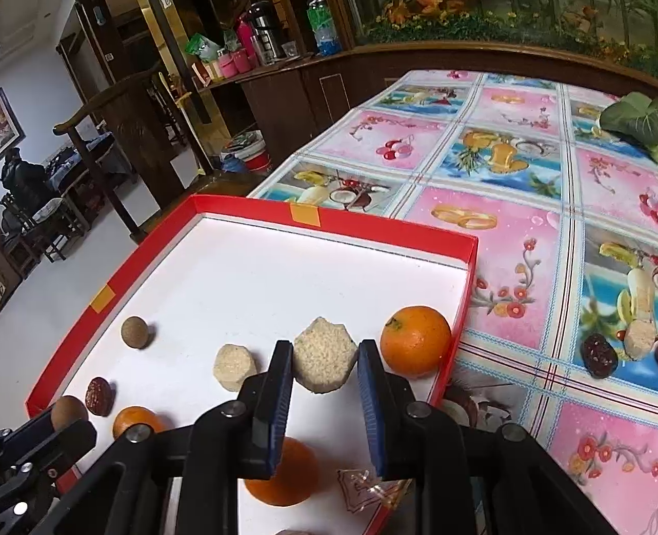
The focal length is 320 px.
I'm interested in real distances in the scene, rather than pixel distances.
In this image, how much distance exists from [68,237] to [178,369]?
3.69 meters

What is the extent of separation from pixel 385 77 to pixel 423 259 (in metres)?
1.28

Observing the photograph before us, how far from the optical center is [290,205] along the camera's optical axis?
9.16 inches

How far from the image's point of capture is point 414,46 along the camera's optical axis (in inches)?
38.53

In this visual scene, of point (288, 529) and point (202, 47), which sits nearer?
point (288, 529)

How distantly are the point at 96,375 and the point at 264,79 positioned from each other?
1512 millimetres

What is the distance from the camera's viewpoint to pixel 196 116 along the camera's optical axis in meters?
1.82

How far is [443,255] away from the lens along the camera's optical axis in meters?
0.19

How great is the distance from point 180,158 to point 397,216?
3426 millimetres

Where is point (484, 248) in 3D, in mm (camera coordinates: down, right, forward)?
(-14, 110, 204)

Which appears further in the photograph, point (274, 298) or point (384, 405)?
point (274, 298)

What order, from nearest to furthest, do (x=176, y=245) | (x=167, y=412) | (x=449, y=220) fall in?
(x=167, y=412)
(x=449, y=220)
(x=176, y=245)

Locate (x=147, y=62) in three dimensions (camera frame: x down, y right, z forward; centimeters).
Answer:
(-272.4, -237.0, 300.5)

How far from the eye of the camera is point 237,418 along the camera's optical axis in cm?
7.3

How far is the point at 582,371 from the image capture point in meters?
0.12

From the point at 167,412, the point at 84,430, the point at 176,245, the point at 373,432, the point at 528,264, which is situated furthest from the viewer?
the point at 176,245

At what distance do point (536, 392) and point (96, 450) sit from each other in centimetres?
27.5

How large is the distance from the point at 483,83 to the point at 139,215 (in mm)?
2765

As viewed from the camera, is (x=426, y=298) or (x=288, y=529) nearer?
(x=288, y=529)

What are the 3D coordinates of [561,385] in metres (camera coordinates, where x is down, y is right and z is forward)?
(0.062, 0.123, 0.124)

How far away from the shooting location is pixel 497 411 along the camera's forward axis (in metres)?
0.13

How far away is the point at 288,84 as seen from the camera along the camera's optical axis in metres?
1.28

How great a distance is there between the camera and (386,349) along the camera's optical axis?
0.14m
